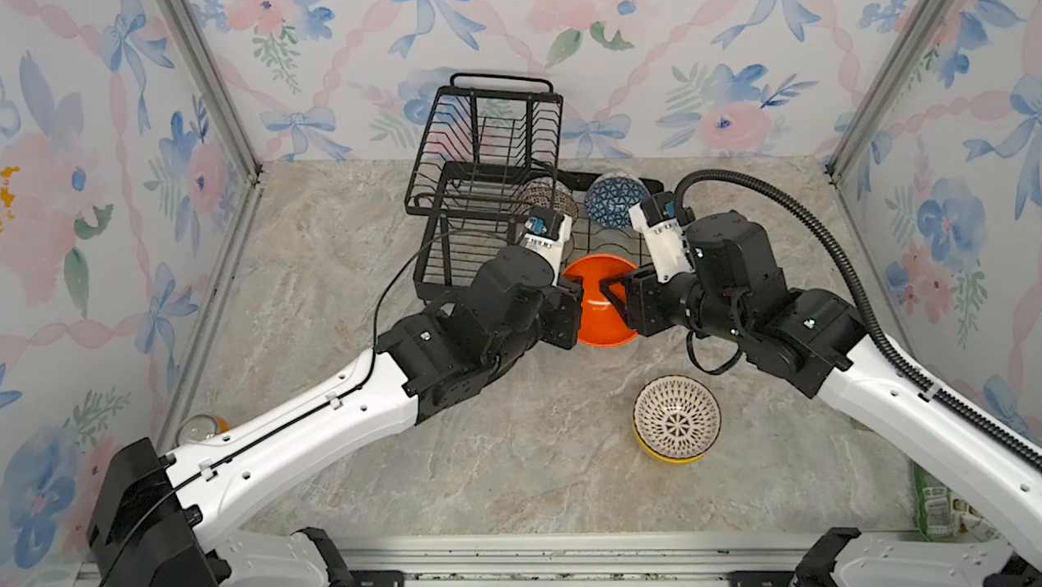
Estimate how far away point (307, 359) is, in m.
0.965
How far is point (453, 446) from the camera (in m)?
0.879
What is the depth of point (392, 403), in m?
0.484
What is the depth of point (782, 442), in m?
0.887
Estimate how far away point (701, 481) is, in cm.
85.4
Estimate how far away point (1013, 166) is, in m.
0.838
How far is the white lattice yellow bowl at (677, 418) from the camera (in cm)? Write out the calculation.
Real size ≈ 11.8 cm
Endpoints: (677, 373), (677, 462)
Size in pixels = 462 − 373 = 89 px
Focal length ≈ 620 px
Distance = focal length × real size / size in pixels = 620 × 11.8 / 89 = 82.2 cm
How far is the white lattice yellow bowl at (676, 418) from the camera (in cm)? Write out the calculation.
Real size ≈ 12.4 cm
Endpoints: (630, 418), (723, 418)
Size in pixels = 723 − 630 = 93 px
Distance = focal length × real size / size in pixels = 620 × 12.4 / 93 = 82.7 cm
